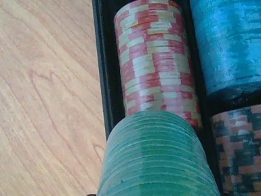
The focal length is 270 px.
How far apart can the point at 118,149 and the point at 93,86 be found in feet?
0.383

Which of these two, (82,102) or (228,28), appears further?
(82,102)

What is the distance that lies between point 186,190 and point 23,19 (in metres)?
0.224

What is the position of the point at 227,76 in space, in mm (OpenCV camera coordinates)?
(44, -10, 117)

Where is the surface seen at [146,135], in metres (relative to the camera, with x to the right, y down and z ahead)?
(0.005, 0.012, 0.082)

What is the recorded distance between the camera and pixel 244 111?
10.6 cm

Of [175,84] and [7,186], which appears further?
[7,186]

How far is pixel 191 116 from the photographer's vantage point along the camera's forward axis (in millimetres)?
124

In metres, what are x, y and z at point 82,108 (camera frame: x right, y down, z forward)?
(-0.034, 0.008, 0.194)

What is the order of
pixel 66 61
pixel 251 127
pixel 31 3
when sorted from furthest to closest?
pixel 31 3
pixel 66 61
pixel 251 127

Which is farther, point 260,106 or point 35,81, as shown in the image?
point 35,81

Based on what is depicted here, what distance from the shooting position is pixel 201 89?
133mm

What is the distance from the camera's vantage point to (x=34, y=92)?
0.711 ft

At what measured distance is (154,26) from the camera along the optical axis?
0.134m

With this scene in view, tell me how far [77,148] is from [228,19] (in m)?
0.129

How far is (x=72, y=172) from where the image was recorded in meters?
0.187

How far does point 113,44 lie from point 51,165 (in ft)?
0.327

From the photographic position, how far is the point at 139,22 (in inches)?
5.36

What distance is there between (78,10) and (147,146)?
16.7 centimetres

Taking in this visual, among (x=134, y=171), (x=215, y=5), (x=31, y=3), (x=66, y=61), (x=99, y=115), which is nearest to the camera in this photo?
(x=134, y=171)

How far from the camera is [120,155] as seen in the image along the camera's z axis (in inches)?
3.07

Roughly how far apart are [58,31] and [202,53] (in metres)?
0.131

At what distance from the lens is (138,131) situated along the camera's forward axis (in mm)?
85
